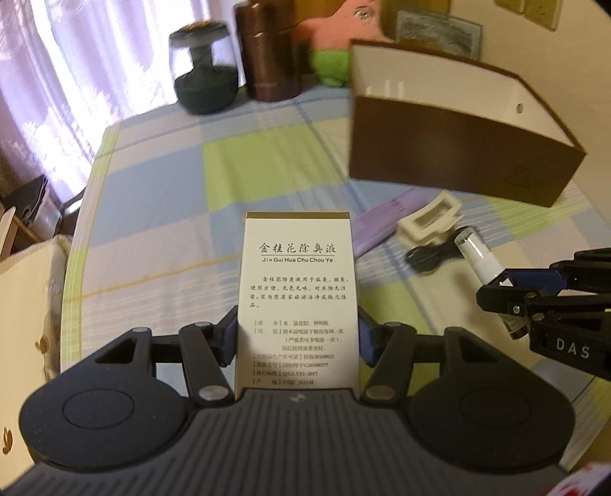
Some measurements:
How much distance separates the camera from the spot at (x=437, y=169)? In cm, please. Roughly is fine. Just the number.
31
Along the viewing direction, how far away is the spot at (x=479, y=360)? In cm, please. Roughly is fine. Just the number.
7
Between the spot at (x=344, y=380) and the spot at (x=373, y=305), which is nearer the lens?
spot at (x=344, y=380)
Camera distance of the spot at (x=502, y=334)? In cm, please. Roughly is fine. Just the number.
22
